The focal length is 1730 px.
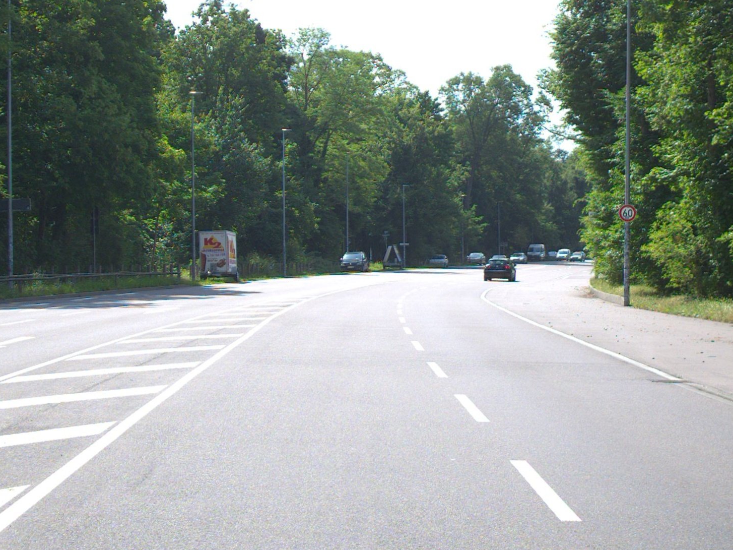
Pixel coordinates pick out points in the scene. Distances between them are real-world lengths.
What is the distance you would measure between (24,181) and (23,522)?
55.6m

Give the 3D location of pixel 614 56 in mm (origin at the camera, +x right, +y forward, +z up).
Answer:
(11425, 79765, 10021)

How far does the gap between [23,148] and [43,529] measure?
5737 centimetres

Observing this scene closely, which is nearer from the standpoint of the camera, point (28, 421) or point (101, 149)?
point (28, 421)

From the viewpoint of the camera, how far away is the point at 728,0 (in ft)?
120

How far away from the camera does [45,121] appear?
6895cm

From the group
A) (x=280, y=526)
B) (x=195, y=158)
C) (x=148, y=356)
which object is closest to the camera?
(x=280, y=526)

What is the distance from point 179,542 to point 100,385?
1024cm

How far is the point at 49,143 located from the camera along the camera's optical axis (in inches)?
2699

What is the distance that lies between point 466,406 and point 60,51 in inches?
2167

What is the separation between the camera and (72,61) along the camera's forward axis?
69.1 metres

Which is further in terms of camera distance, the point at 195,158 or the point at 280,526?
the point at 195,158

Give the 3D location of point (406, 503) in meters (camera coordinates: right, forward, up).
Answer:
(0.25, 10.72, -1.41)

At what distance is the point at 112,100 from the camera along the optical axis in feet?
222

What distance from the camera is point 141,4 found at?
72.8m

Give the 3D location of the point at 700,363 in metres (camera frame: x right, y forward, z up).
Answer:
(4.90, 25.46, -1.29)

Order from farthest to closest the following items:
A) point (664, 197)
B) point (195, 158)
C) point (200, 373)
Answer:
point (195, 158), point (664, 197), point (200, 373)

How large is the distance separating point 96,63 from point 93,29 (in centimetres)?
563

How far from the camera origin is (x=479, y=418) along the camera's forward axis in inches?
642

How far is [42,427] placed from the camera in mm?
14523

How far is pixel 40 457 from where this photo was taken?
40.9 feet

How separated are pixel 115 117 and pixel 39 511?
59697 millimetres

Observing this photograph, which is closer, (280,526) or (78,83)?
(280,526)
